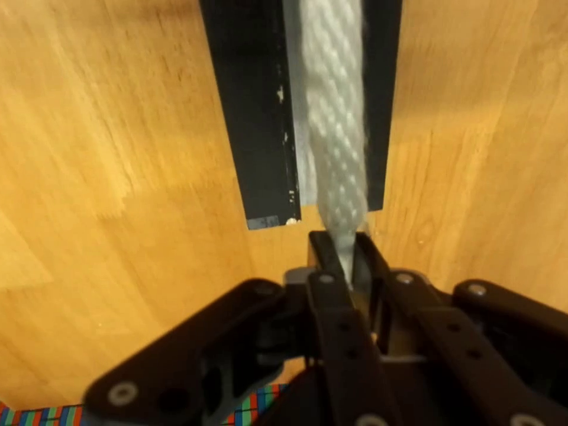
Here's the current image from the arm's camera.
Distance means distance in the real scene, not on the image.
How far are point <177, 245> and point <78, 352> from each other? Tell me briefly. Straight line: 7.2 inches.
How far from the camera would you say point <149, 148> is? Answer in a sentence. I'd estimate 9.8 inches.
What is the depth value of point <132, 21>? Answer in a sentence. That's 7.8 inches.
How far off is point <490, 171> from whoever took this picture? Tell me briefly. Around 11.2 inches.
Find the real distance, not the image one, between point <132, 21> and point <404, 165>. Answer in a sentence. It comes to 6.9 inches.
